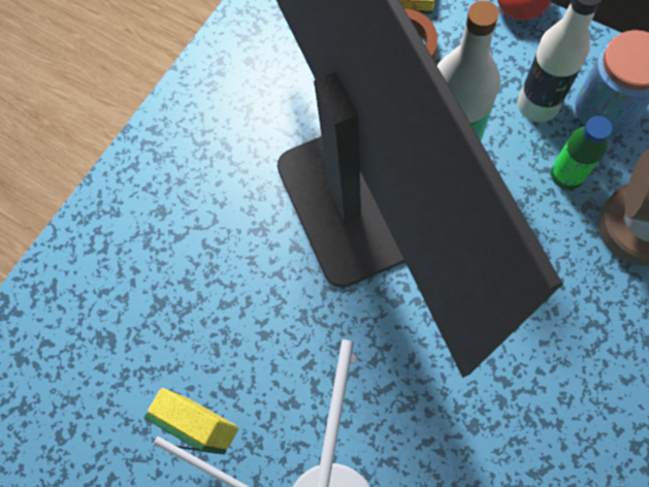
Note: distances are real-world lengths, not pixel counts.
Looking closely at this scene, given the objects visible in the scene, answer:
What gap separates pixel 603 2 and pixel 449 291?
3.643ft

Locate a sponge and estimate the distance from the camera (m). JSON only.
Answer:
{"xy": [191, 422], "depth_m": 0.641}

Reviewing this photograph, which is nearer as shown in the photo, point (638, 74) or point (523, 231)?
point (523, 231)

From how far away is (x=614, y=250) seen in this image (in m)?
0.856

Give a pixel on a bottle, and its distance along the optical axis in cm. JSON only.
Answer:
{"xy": [558, 61], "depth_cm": 80.7}

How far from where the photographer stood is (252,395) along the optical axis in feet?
2.750

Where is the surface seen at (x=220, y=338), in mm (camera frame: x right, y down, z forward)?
(-137, 126, 865)

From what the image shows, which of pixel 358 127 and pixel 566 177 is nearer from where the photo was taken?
pixel 358 127

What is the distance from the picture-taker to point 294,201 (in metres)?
0.912

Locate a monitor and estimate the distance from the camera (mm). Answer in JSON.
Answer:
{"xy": [408, 176], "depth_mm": 558}

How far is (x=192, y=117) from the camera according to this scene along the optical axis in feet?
3.210

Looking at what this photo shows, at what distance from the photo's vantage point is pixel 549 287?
0.354 meters

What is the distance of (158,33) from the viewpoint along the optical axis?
7.074 feet

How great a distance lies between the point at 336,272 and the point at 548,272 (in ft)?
1.737

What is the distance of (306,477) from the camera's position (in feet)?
2.587

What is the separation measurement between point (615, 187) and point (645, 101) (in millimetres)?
120

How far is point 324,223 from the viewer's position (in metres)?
0.898

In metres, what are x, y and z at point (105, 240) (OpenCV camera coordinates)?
(-0.307, -0.004, 0.922)

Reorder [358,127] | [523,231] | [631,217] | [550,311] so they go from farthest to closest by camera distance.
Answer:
[550,311], [631,217], [358,127], [523,231]

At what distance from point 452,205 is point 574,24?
0.420 metres
